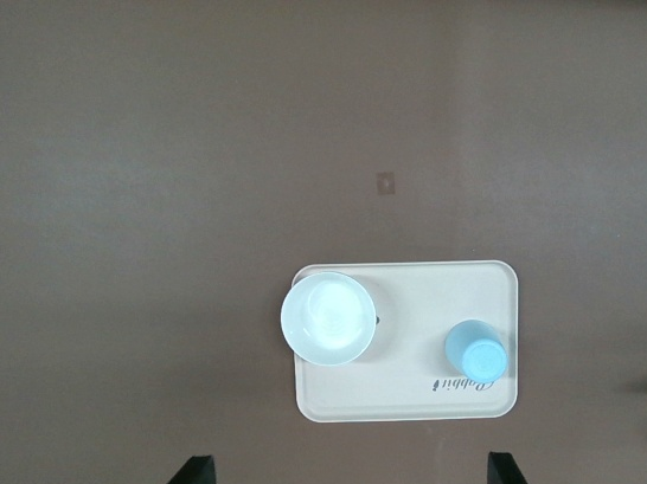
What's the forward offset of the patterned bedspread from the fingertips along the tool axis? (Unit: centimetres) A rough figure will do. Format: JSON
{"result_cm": null}

